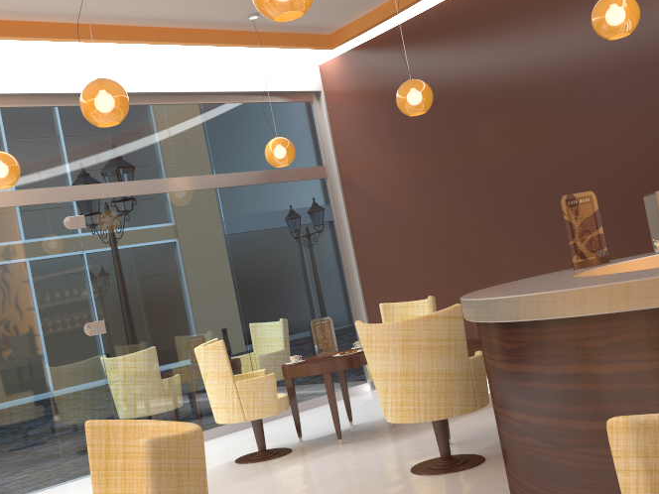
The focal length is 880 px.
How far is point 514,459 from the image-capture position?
3.75 meters

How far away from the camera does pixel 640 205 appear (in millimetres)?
7240

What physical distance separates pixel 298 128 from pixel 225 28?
161 cm

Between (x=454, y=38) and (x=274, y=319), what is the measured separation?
340 centimetres

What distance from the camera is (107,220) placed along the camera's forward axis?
8.27 metres

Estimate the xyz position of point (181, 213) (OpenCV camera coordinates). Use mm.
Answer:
(-1497, -335, 8821)

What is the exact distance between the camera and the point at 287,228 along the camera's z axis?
9.69m

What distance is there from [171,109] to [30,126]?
5.07 feet

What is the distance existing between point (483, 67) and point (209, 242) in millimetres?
3186

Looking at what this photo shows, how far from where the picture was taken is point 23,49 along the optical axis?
781cm

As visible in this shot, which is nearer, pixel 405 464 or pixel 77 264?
pixel 405 464

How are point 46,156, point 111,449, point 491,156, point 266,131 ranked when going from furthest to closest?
point 266,131 → point 491,156 → point 46,156 → point 111,449

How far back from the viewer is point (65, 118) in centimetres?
816

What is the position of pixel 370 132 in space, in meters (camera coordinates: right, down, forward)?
(0.45, -1.26, 9.78)

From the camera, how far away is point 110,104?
5.24 meters

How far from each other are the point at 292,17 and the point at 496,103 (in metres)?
4.65

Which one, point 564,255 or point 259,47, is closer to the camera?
point 564,255

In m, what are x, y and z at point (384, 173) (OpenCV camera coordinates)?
(0.60, -0.80, 9.69)

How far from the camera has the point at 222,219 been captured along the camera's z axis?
915 centimetres

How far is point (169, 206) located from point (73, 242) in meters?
1.11

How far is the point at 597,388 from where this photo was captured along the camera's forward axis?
3.13m

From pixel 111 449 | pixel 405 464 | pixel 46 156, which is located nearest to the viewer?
pixel 111 449
